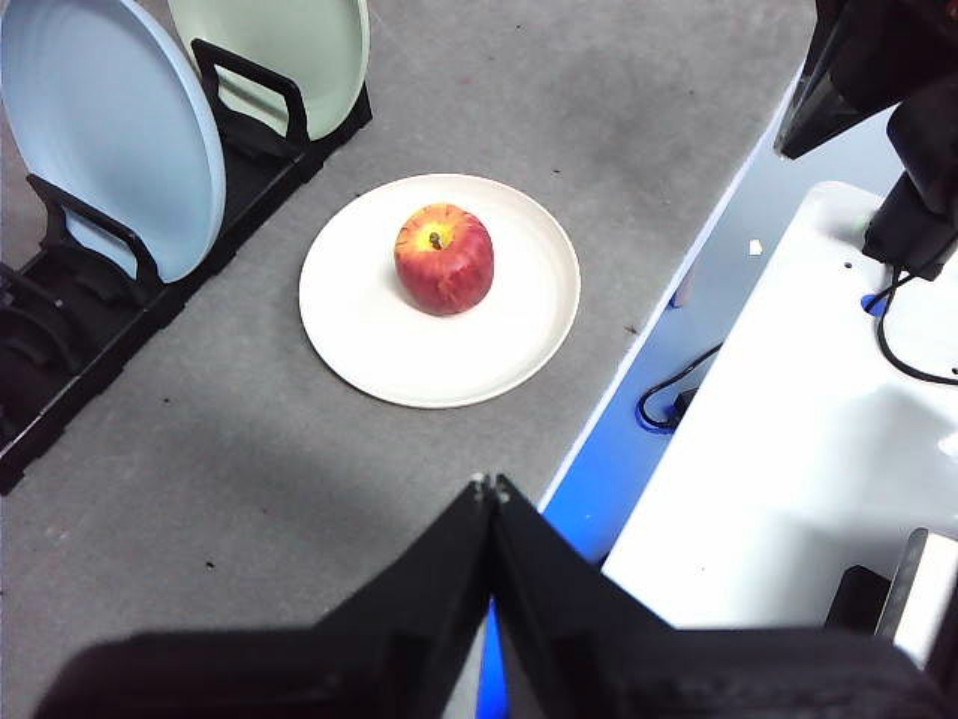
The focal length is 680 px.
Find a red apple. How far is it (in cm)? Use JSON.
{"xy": [445, 259], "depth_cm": 45.6}
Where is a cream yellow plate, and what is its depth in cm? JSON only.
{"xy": [361, 337], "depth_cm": 49.2}
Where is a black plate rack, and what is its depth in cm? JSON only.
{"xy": [90, 345], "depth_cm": 46.5}
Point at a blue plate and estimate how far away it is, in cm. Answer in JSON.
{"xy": [105, 126], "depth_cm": 47.4}
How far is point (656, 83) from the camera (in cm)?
61.6
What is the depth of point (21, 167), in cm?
57.6
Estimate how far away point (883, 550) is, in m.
0.42
